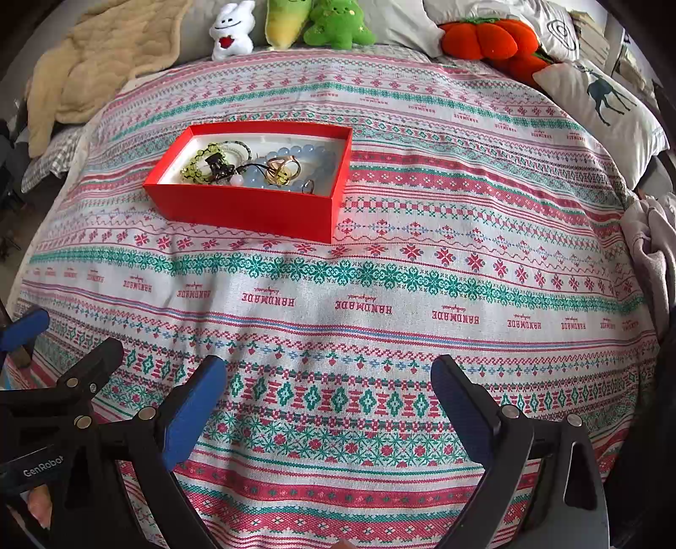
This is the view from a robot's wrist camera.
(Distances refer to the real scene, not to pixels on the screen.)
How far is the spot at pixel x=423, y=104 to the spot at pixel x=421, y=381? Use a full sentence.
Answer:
The spot at pixel x=421, y=381 lies at a distance from the spot at pixel x=423, y=104 of about 15 inches.
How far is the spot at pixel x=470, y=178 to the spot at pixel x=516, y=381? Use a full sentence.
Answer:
The spot at pixel x=516, y=381 lies at a distance from the spot at pixel x=470, y=178 of about 8 inches.
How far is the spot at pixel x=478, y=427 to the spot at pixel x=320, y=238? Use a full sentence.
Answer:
The spot at pixel x=320, y=238 lies at a distance from the spot at pixel x=478, y=427 of about 7 inches.
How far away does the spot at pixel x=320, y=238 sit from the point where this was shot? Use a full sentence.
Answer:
Looking through the camera, the spot at pixel x=320, y=238 is about 8 inches away.
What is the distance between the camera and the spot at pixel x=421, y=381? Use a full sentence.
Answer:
The spot at pixel x=421, y=381 is at a depth of 6 inches.
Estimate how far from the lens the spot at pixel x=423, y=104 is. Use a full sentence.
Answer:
The range from the camera to the spot at pixel x=423, y=104 is 12 inches.
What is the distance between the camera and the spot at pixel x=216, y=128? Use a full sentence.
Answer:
The spot at pixel x=216, y=128 appears at a camera distance of 9 inches.
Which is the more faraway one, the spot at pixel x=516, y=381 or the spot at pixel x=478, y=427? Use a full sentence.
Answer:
Depth comparison of the spot at pixel x=516, y=381 and the spot at pixel x=478, y=427: the farther is the spot at pixel x=516, y=381.
